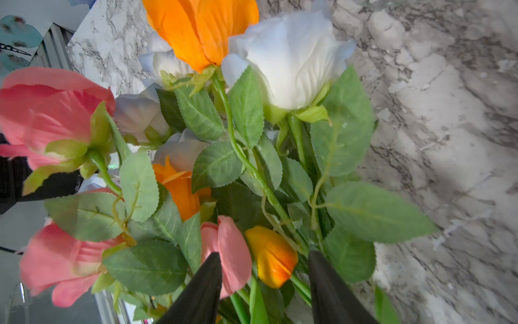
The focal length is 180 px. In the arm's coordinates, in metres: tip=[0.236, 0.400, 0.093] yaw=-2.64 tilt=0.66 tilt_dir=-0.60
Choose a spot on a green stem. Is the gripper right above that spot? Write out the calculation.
Green stem: at (96, 157)
Spot straight below the gripper: (278, 242)
Error right in the image ≈ -0.130 m
Error up in the image ≈ 0.056 m
Image right, in the arm's axes = (cos(yaw), sin(yaw)) = (cos(-2.64), sin(-2.64)) = (-0.877, -0.481)
Image up, in the arm's axes = (-sin(yaw), cos(yaw)) = (0.481, -0.877)
Move = error right × image right + error up × image up = -0.130 × (-0.877, -0.481) + 0.056 × (0.481, -0.877) = (0.141, 0.013) m
New position = tip + move = (0.236, 0.400) + (0.141, 0.013) = (0.377, 0.413) m
Length of the move = √(0.141² + 0.013²) = 0.142 m
Lined up (within 0.02 m)? 0.142 ≥ 0.02, so no
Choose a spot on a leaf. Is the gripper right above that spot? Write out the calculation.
Leaf: at (148, 267)
Spot straight below the gripper: (278, 242)
Error right in the image ≈ -0.079 m
Error up in the image ≈ -0.014 m
Image right, in the arm's axes = (cos(yaw), sin(yaw)) = (cos(-2.64), sin(-2.64)) = (-0.877, -0.481)
Image up, in the arm's axes = (-sin(yaw), cos(yaw)) = (0.481, -0.877)
Move = error right × image right + error up × image up = -0.079 × (-0.877, -0.481) + (-0.014) × (0.481, -0.877) = (0.063, 0.050) m
New position = tip + move = (0.236, 0.400) + (0.063, 0.050) = (0.299, 0.450) m
Length of the move = √(0.063² + 0.050²) = 0.080 m
Lined up (within 0.02 m)? 0.080 ≥ 0.02, so no
